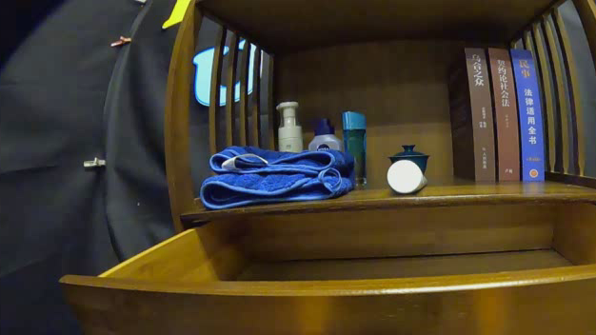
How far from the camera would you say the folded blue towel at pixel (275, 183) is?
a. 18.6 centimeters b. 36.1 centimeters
b
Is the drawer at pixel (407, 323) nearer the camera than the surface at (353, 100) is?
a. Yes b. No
a
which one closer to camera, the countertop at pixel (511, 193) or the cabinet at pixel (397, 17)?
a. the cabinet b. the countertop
b
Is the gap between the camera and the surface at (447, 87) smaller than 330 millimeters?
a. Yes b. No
b
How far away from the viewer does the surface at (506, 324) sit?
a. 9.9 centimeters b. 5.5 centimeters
a
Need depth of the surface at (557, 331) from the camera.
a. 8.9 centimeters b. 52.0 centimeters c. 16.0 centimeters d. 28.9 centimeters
a
